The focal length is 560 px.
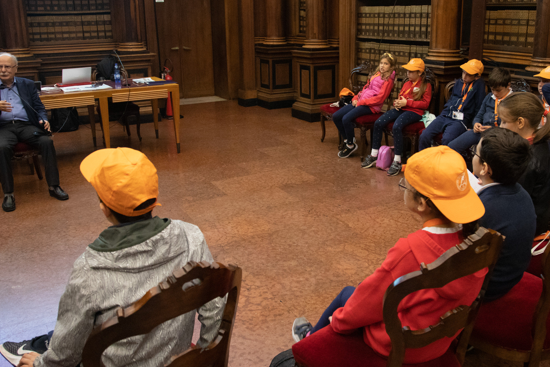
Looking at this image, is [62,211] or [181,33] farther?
[181,33]

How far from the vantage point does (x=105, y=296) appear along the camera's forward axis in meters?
1.44

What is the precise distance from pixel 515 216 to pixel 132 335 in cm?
130

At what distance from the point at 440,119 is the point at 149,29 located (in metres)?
4.50

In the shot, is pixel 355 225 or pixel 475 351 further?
pixel 355 225

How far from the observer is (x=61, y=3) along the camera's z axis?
745cm

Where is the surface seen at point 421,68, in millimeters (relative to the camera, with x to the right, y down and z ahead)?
(1336, -1052, 5021)

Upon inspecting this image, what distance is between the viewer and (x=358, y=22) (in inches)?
263

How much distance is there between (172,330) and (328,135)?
5131 mm

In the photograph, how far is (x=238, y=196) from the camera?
14.7 feet

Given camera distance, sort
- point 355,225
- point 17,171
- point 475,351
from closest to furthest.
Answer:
point 475,351 → point 355,225 → point 17,171

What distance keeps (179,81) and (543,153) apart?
7.00m

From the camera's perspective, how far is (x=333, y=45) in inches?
293

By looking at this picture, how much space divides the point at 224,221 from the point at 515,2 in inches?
129

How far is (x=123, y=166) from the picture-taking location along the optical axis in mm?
1501

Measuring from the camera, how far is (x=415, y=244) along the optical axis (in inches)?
61.2

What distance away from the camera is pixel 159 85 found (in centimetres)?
578

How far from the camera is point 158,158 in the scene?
18.7 feet

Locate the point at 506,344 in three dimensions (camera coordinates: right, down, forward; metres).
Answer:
(0.79, 0.55, 1.86)

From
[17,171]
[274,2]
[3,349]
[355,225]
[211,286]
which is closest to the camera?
[211,286]

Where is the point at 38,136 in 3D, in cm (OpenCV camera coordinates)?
(-195, -39, 474)

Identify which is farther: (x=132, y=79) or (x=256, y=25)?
(x=256, y=25)

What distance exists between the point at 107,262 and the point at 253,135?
16.9 feet
